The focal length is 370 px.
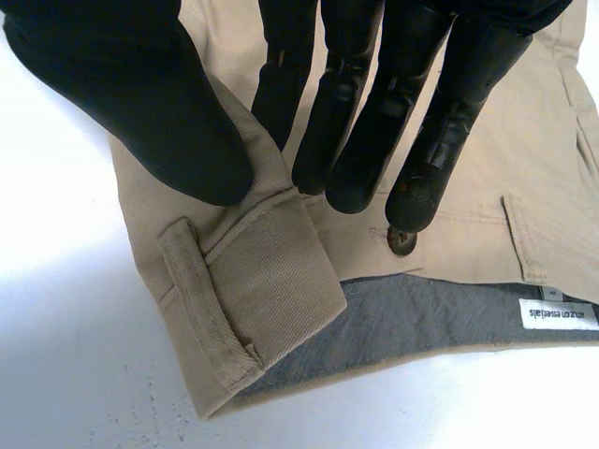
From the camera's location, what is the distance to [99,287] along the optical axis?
0.132 m

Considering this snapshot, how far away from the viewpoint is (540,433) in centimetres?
18.2

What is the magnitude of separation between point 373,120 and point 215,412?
0.115 m

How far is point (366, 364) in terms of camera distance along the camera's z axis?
0.522 feet

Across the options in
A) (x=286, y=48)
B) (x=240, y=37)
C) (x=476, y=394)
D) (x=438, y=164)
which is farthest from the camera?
(x=240, y=37)

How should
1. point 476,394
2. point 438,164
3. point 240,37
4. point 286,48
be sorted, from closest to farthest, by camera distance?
point 438,164
point 286,48
point 476,394
point 240,37

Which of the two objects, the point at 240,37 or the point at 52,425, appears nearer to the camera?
the point at 52,425

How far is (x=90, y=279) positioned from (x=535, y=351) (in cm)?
22.3

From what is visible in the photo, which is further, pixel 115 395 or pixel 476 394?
pixel 476 394

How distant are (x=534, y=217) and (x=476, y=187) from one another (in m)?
0.048

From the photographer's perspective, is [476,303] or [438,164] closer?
[438,164]

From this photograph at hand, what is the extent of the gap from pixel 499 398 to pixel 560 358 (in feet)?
0.191

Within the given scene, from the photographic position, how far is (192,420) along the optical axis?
12.8cm

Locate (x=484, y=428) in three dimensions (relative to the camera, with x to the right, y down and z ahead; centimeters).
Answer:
(8.8, 9.7, 17.0)

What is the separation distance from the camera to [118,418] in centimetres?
12.1

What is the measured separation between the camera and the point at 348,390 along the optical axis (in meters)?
0.152

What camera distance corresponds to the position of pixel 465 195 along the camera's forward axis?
8.98 inches

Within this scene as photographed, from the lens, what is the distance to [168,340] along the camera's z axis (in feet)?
0.440

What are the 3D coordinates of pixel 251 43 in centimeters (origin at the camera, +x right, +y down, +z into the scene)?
(-2.5, -10.0, 20.7)

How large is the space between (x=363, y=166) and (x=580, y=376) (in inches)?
7.84

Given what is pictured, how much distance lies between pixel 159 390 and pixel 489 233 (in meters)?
0.197

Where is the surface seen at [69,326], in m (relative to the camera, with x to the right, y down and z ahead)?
(-0.078, 0.036, 0.125)

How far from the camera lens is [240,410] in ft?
0.442
